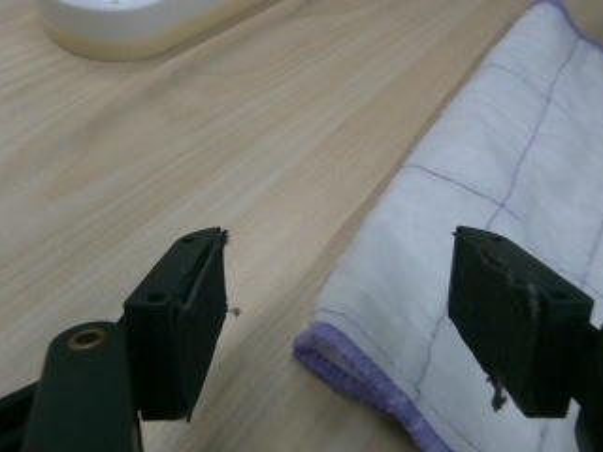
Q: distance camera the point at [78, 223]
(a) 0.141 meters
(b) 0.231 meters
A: a
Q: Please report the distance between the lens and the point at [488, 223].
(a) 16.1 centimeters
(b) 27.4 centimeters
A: a
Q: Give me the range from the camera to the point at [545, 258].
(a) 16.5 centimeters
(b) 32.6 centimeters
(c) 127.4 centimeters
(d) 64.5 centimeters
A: a
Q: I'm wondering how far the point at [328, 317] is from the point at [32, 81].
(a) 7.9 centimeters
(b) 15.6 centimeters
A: b
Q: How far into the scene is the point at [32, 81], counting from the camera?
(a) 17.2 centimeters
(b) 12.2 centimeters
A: a
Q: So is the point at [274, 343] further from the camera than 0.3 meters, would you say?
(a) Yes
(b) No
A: b
